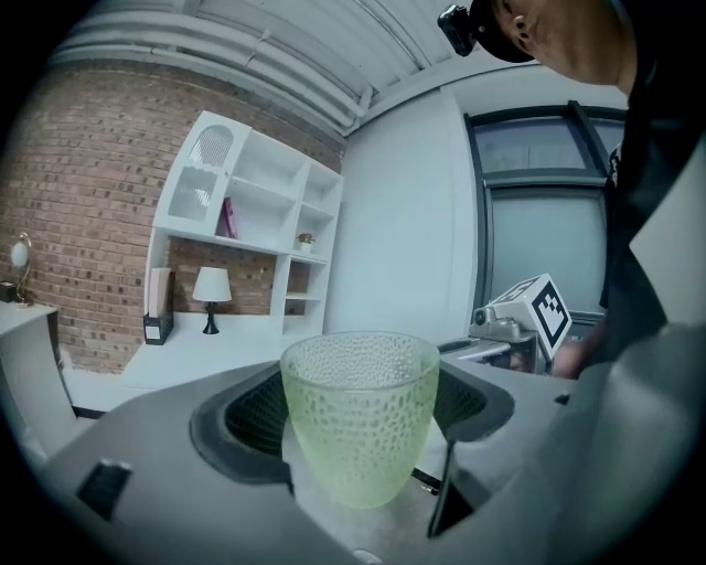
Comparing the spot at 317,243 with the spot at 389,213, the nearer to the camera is the spot at 389,213.
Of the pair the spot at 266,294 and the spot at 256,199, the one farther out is the spot at 266,294.
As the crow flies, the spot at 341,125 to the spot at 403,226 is 115.0 cm.
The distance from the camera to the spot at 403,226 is 93.0 cm.
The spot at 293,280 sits 120.9 cm from the camera.
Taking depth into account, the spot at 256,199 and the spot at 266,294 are 64.2 cm apart.
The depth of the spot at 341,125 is 115.2 cm.
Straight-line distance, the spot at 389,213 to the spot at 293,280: 83.1 cm.
